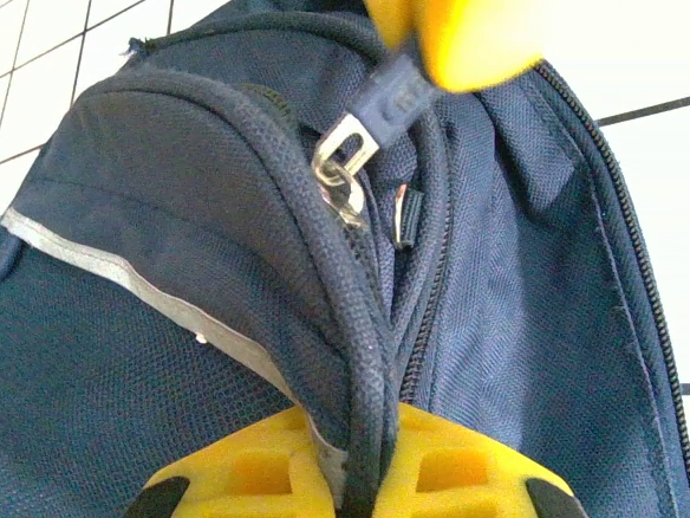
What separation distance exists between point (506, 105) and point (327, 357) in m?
0.125

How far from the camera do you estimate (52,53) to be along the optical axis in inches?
15.60

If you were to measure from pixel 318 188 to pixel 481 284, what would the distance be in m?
0.100

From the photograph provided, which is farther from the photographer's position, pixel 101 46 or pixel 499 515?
pixel 101 46

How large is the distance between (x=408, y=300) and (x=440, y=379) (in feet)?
0.126

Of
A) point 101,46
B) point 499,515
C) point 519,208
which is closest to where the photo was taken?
point 499,515

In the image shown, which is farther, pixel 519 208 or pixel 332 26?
pixel 519 208

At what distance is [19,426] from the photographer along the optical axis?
16.3cm

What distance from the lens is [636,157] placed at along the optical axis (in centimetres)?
17.3

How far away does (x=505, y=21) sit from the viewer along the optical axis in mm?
62

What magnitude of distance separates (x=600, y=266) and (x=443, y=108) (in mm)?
80

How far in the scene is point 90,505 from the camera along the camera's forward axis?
0.135 m

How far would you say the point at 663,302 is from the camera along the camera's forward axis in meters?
0.158

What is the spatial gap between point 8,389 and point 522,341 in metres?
0.193

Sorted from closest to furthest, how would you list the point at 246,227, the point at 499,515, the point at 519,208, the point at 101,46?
1. the point at 499,515
2. the point at 246,227
3. the point at 519,208
4. the point at 101,46

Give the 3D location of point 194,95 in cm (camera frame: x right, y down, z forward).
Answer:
(-3.0, -3.2, 9.2)

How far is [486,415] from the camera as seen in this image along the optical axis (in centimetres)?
15.4

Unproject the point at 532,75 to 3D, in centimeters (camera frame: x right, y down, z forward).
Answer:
(6.6, -6.5, 16.6)

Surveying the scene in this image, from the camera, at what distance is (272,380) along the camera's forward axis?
9.8 centimetres

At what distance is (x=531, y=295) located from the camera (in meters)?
0.173

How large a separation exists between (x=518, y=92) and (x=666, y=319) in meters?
0.091

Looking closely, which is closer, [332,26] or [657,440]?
[332,26]

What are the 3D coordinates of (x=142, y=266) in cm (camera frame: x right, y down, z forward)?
(-5.8, 0.2, 13.2)
